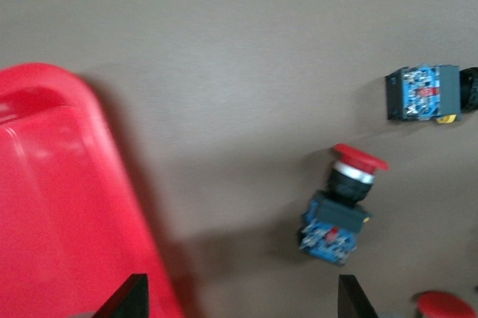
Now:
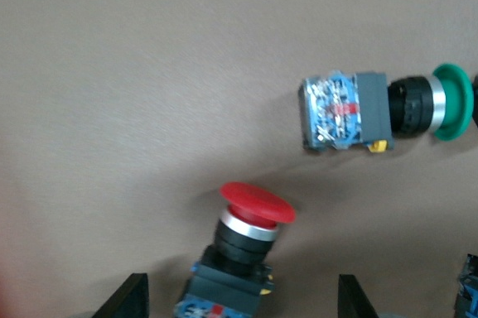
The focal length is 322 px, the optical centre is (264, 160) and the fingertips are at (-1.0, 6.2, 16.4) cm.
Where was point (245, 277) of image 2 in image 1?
[353, 209]
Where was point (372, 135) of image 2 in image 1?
[447, 110]
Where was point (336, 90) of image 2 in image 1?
[423, 78]
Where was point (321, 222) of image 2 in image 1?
[398, 174]
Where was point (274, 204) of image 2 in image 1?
[375, 158]
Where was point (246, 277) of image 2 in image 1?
[354, 209]
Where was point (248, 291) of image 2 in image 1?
[356, 218]
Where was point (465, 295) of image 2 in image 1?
out of view
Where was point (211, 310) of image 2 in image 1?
[331, 231]
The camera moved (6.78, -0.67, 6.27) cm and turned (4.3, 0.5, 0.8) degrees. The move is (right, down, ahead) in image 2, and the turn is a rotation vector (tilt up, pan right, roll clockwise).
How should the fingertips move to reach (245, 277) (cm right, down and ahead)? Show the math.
Same point in image 1: (353, 209)
Lens distortion: small
Without the rotation = (353, 209) rotated by (-4.3, -0.5, -0.8) degrees = (352, 233)
Parallax in x = 352 - 245 = 107 px
Pixels from centre = 352 - 264 = 88 px
Depth = (focal length * move right - pixels from centre * move ahead) / parallax = (322 * 6.78 - 88 * 6.27) / 107 = (2183.16 - 551.76) / 107 = 1631.4 / 107 = 15.2 cm
Right of the camera = (x - centre x) * depth / focal length = (245 - 264) * 15.2 / 322 = -0.9 cm
Down from the camera = (y - centre y) * depth / focal length = (277 - 160) * 15.2 / 322 = 5.5 cm
From the fingertips = (right, down, depth) - fingertips = (-0.9, 5.5, 15.2) - (-1.0, 6.2, 16.4) = (0.1, -0.7, -1.2) cm
Would the fingertips close on that exact spot? yes
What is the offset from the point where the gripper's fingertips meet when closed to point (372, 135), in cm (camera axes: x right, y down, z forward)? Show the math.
Same point in image 1: (447, 110)
Lens distortion: small
Without the rotation = (447, 110) rotated by (-4.3, -0.5, -0.8) degrees = (441, 132)
Parallax in x = 441 - 372 = 69 px
Pixels from centre = 441 - 264 = 177 px
Depth = (focal length * move right - pixels from centre * move ahead) / parallax = (322 * 6.78 - 177 * 6.27) / 69 = (2183.16 - 1109.79) / 69 = 1073.37 / 69 = 15.6 cm
Right of the camera = (x - centre x) * depth / focal length = (372 - 264) * 15.6 / 322 = 5.2 cm
Down from the camera = (y - centre y) * depth / focal length = (135 - 160) * 15.6 / 322 = -1.2 cm
From the fingertips = (right, down, depth) - fingertips = (5.2, -1.2, 15.6) - (-1.0, 6.2, 16.4) = (6.2, -7.4, -0.8) cm
Would the fingertips close on that exact spot? no
